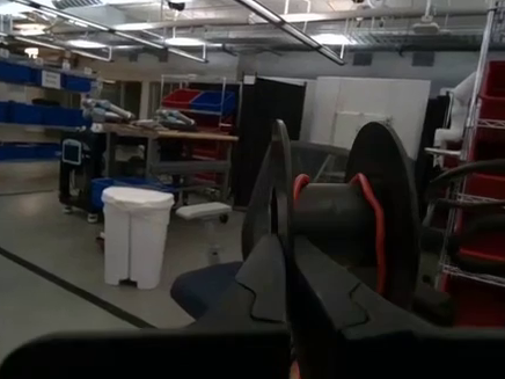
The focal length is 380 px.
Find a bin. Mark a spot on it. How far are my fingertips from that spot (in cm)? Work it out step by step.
Where the fingertips would meet: pixel (290, 254), depth ≈ 11.0 cm
Bin: pixel (136, 206), depth ≈ 227.3 cm
Ahead = object depth - fingertip depth = 227.3 - 11.0 = 216.3 cm
Right of the fingertips ≈ -73.7 cm
Down from the fingertips ≈ 9.1 cm
Total distance = sqrt(ahead^2 + right^2 + down^2) = sqrt(216.3^2 + (-73.7)^2 + 9.1^2) = 228.7 cm
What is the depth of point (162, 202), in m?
2.326
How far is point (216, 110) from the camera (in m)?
4.899
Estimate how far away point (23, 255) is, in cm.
266.1
